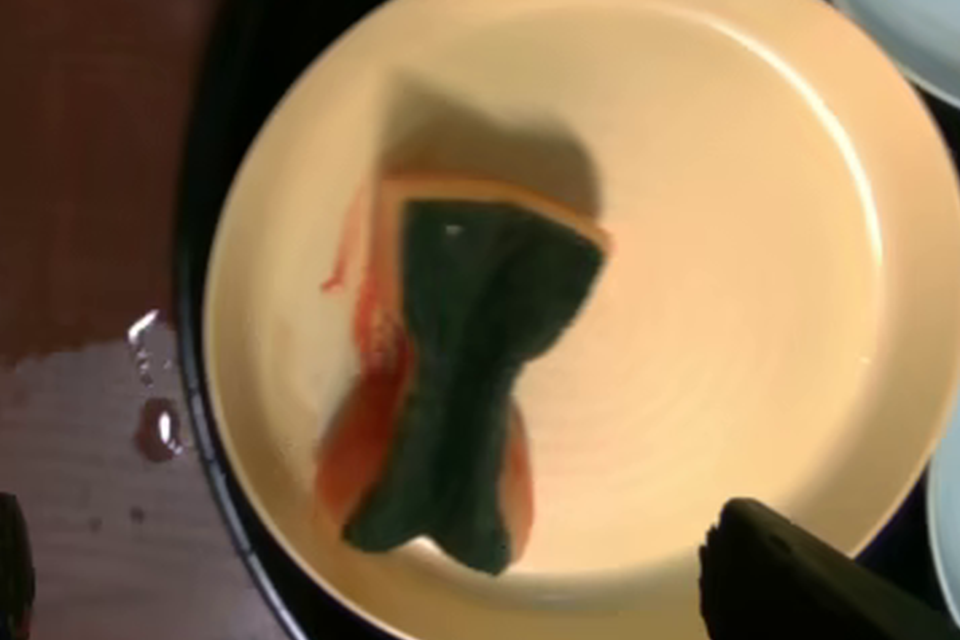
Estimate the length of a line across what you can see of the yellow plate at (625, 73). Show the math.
Real size ≈ 18.2 cm
Edge pixels: (258, 506), (913, 93)
Size in the image = sqrt((913 - 258)^2 + (506 - 93)^2) = 774 px
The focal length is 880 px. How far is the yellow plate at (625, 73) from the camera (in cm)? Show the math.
Depth = focal length * real size / size in the image = 880 * 18.2 / 774 = 20.7 cm
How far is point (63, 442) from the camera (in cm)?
23.8
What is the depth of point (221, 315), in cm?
20.8
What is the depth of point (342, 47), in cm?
19.2
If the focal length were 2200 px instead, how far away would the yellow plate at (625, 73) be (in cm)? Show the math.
Depth = focal length * real size / size in the image = 2200 * 18.2 / 774 = 51.7 cm
